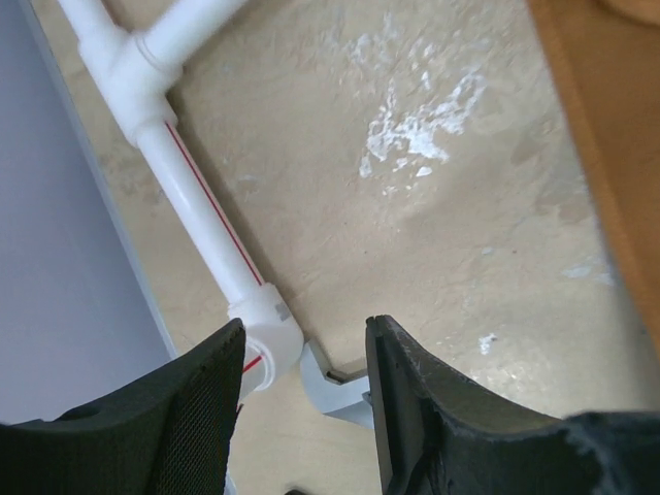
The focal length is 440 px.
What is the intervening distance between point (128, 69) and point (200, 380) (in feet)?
0.753

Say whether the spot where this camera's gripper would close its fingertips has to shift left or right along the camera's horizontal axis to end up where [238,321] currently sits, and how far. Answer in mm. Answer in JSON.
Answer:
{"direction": "left", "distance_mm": 25}

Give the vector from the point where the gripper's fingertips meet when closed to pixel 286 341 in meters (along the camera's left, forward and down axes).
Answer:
(0.020, 0.109, 0.028)

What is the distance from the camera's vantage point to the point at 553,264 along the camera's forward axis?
21.7 centimetres

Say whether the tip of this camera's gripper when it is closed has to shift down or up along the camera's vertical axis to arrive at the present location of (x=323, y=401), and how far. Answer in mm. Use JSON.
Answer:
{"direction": "down", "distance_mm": 68}

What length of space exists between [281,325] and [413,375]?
0.170 metres

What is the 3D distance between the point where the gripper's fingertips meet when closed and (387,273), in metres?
0.112

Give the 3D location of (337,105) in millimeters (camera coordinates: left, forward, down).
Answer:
(-4, 246, -78)

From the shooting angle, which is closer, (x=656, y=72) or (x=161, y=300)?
(x=656, y=72)

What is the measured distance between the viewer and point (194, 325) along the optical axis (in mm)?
318

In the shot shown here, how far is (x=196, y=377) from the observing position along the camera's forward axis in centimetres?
9.3

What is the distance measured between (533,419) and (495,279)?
6.72 inches

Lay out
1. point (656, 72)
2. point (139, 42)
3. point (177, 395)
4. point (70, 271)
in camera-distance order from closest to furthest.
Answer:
point (177, 395) < point (656, 72) < point (139, 42) < point (70, 271)

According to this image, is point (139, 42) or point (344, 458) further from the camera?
point (344, 458)

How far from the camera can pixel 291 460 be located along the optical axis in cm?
30.5

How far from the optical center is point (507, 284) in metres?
0.227

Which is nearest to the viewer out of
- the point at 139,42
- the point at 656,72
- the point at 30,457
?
the point at 30,457

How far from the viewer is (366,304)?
261mm

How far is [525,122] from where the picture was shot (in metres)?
0.211

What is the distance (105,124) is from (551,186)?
0.960 feet

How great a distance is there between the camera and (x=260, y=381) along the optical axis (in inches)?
9.38

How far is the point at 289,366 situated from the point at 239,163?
128 mm

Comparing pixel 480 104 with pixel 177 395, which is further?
pixel 480 104

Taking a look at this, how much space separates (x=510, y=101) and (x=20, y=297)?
323 millimetres

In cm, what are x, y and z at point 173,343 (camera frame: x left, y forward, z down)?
(11.7, 33.1, 7.2)

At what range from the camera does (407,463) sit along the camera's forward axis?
0.294 feet

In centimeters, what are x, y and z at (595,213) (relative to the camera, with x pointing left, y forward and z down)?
(-12.5, 20.6, -1.6)
